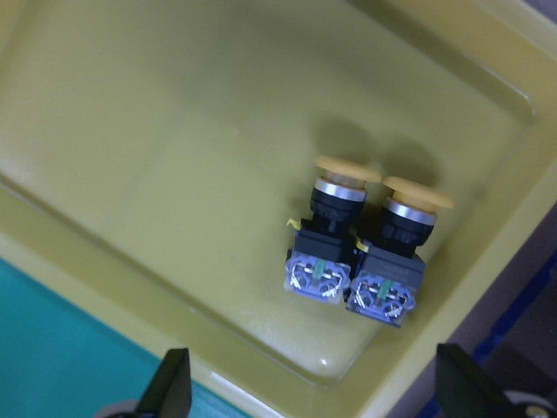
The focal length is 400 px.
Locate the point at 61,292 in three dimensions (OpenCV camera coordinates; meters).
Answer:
(-0.124, 0.047, 0.228)

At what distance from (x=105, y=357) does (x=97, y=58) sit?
0.189m

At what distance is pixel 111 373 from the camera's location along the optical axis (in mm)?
268

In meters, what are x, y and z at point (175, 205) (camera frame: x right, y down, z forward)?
(-0.065, -0.002, 0.249)

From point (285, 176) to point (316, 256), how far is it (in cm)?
5.4

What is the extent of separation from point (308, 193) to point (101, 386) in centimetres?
18.9

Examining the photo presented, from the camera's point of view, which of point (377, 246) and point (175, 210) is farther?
point (175, 210)

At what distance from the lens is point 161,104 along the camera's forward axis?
24.1 cm

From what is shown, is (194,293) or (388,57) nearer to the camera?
(388,57)

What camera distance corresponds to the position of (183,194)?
9.77 inches

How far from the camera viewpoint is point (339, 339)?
257 millimetres

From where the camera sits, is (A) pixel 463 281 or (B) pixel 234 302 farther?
(B) pixel 234 302

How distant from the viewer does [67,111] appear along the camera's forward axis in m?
0.245

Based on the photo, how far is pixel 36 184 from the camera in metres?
0.252

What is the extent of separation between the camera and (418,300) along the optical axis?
0.782 feet

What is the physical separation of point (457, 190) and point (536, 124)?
5.6cm

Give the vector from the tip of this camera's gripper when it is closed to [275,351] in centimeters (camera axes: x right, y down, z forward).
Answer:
(-1.5, 3.3, 9.9)

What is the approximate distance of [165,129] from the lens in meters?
0.243

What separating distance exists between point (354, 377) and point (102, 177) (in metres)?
0.199

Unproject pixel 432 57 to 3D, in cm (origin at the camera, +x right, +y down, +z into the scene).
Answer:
(8.7, -8.6, 23.0)

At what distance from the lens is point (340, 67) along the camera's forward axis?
9.18 inches

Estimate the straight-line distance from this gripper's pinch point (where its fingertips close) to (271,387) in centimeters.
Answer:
9.5

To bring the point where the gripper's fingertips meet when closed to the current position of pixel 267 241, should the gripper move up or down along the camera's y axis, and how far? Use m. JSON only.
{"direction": "up", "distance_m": 0.037}

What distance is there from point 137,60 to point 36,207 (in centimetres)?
11.2

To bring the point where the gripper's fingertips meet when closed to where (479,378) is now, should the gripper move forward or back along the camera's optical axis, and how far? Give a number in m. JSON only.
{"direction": "back", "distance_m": 0.042}
